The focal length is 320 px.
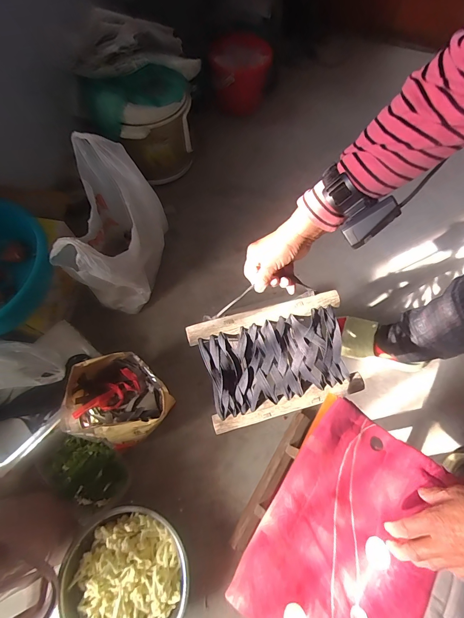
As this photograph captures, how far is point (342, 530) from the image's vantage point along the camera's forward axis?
441mm

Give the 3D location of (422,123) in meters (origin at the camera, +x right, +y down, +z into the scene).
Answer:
(0.192, -0.186, 0.322)

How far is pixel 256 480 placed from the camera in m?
0.73

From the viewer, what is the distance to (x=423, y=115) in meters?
0.32

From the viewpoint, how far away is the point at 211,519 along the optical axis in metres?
0.69

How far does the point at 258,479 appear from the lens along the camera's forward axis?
73.2 cm

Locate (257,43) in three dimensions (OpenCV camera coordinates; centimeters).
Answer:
(8.7, -89.5, 108.0)

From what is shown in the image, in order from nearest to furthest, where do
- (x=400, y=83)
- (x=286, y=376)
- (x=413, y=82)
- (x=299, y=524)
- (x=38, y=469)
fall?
1. (x=413, y=82)
2. (x=299, y=524)
3. (x=286, y=376)
4. (x=38, y=469)
5. (x=400, y=83)

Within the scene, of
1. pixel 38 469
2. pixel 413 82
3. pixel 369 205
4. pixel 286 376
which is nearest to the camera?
pixel 413 82

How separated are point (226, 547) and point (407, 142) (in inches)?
30.61

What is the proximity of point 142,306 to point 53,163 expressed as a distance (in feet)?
1.98

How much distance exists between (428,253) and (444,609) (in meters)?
0.86

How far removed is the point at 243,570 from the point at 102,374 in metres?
0.46

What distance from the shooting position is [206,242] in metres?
1.02

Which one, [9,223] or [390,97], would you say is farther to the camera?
[390,97]

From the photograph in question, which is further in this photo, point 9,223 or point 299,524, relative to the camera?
point 9,223

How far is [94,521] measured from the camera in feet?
2.10

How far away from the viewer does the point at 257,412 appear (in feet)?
1.83

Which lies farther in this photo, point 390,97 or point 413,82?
point 390,97

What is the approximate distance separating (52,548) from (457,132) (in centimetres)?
91.3

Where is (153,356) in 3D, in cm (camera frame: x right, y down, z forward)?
(-20.8, 12.6, 85.3)

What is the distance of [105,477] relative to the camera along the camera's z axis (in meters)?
0.71

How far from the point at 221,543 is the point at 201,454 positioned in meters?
0.18
